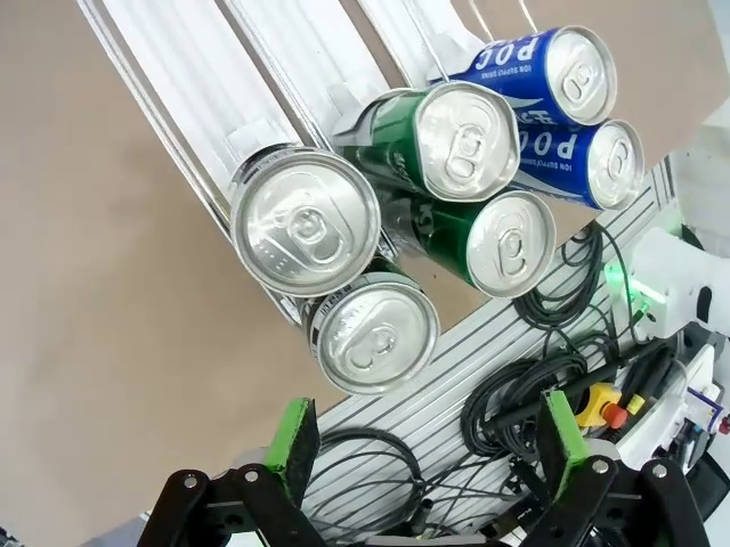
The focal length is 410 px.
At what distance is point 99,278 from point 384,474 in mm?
499

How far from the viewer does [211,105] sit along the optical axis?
0.24 meters

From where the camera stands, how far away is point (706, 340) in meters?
0.76

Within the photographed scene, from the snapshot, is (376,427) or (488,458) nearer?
(376,427)

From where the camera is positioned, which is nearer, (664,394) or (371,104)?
(371,104)

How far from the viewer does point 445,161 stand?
0.518ft

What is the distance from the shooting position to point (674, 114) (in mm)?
371

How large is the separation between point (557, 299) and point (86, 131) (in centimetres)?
60.4

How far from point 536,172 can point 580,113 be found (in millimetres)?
55

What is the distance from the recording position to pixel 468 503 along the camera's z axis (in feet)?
2.19

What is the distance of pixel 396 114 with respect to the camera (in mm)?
169

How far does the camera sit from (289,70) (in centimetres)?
25.0

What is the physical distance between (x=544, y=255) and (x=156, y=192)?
0.803ft

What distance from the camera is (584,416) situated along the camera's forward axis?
2.066 feet

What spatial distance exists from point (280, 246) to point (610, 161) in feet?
0.56

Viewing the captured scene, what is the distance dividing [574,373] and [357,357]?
0.58 metres

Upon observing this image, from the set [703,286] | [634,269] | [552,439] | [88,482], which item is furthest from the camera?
[634,269]

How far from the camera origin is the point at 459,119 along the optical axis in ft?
0.51

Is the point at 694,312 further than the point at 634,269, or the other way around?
the point at 634,269

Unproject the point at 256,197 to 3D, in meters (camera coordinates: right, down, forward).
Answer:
(-0.038, -0.028, 0.139)

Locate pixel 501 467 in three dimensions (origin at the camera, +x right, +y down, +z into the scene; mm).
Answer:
(243, 336, 650)

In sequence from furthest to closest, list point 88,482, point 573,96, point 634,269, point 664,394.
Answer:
point 664,394, point 634,269, point 88,482, point 573,96

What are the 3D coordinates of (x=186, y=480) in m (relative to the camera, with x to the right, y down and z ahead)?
(-0.047, 0.054, 0.094)
